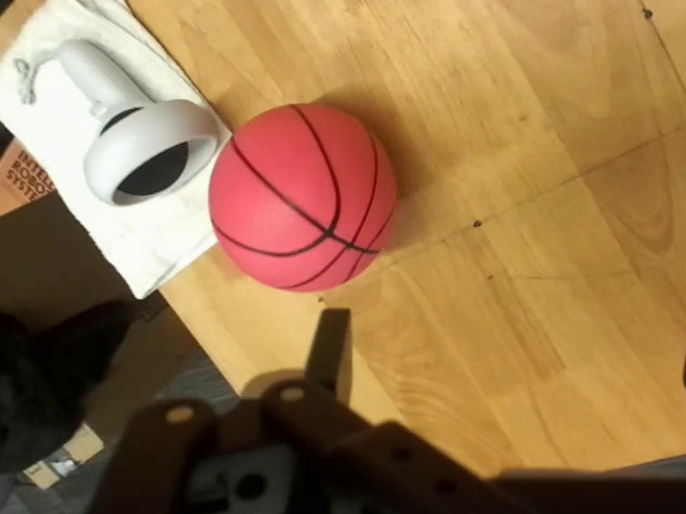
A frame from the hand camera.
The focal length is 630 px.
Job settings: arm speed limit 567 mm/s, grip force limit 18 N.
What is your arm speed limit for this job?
The arm speed limit is 567 mm/s.
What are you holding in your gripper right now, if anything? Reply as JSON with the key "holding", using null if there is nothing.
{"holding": null}
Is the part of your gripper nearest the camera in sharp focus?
No, the nearest part of the gripper looks blurry.
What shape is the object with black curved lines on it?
It is round, like a sphere.
Where along the depth axis is pixel [190, 69], counting from the camera (mm)? Reply in plain English.
Approximately 475 millimeters.
